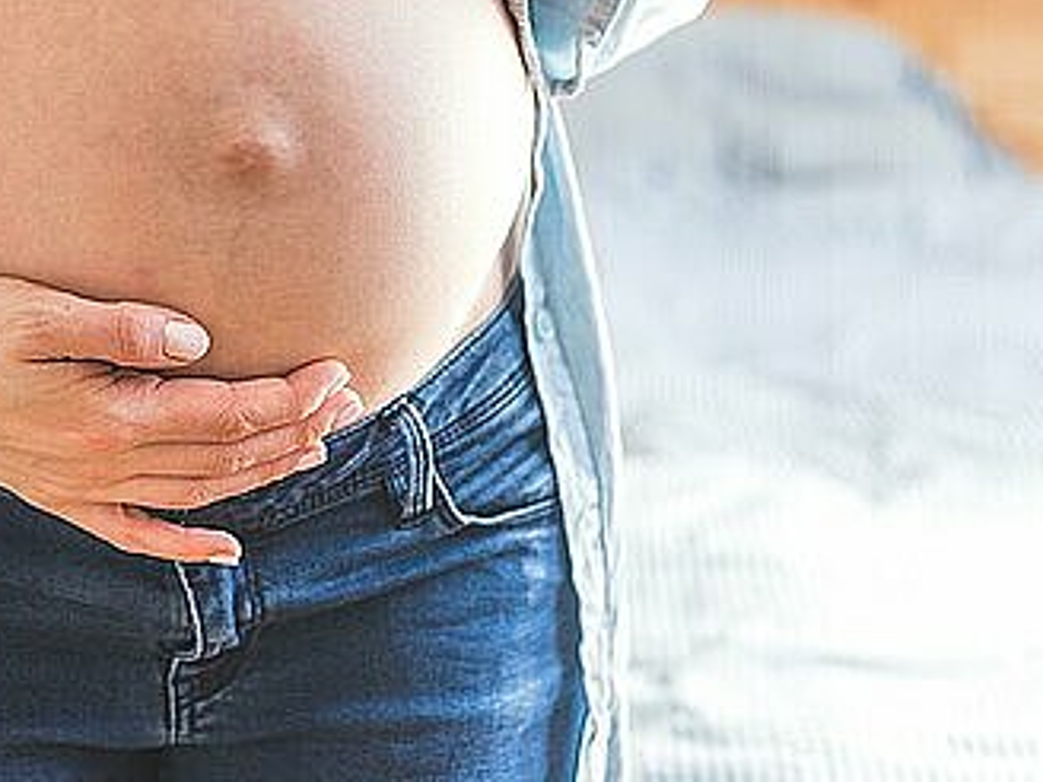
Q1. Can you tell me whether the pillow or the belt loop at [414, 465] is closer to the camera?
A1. belt loop

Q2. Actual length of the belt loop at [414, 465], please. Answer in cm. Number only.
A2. 5

